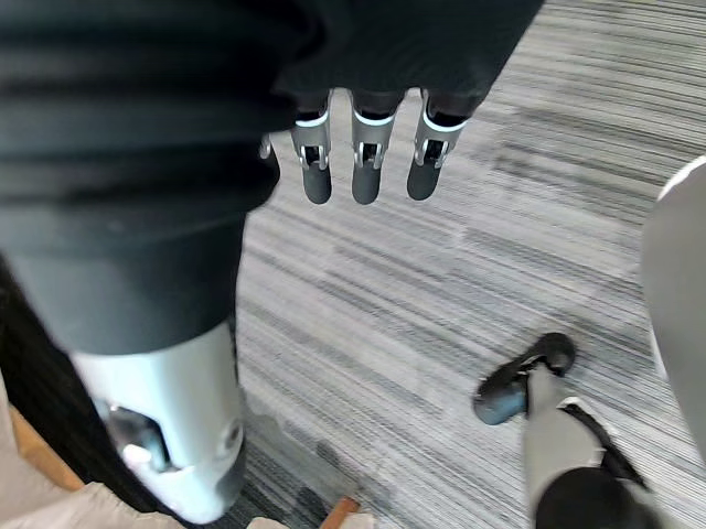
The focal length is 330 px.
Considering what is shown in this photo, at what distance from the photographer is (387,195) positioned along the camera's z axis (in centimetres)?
64.7

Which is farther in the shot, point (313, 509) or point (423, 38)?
point (313, 509)

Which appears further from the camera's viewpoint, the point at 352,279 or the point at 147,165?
the point at 352,279

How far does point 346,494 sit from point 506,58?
0.750 meters

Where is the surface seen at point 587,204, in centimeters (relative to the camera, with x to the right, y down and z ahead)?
(38.6, -11.6, 52.8)

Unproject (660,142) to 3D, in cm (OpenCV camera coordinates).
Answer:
(48.1, -20.6, 50.0)

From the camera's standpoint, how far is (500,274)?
22.31 inches

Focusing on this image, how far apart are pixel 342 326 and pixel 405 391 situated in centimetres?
17.2

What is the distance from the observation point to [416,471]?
0.604 meters

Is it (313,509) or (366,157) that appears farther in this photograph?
(313,509)

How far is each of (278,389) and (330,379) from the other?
128 mm

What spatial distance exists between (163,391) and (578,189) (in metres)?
0.645

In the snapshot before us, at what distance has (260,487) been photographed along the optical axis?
2.399 ft

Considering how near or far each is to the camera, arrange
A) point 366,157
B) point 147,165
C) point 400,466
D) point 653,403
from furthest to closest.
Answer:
point 400,466 → point 653,403 → point 366,157 → point 147,165

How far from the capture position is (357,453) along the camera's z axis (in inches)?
25.55

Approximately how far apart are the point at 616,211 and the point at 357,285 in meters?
0.438

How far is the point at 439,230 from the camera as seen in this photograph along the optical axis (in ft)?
1.995

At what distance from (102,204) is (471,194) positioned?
2.024ft

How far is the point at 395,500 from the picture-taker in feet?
2.021

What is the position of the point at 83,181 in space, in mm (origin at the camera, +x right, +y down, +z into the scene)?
(-35, -13, 45)

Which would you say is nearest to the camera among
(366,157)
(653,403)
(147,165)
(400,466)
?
(147,165)

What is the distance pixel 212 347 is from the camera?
0.070m

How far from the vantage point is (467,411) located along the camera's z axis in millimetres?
575
